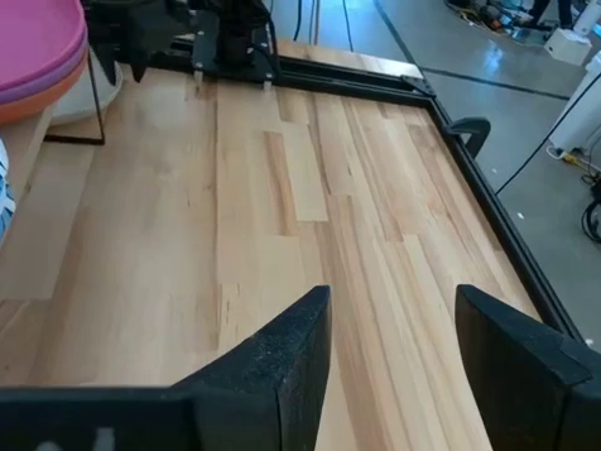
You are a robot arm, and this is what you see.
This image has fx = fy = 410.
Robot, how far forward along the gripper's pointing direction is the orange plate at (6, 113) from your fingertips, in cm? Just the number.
17.2
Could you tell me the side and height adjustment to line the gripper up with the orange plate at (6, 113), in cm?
left 23.7, then up 3.5
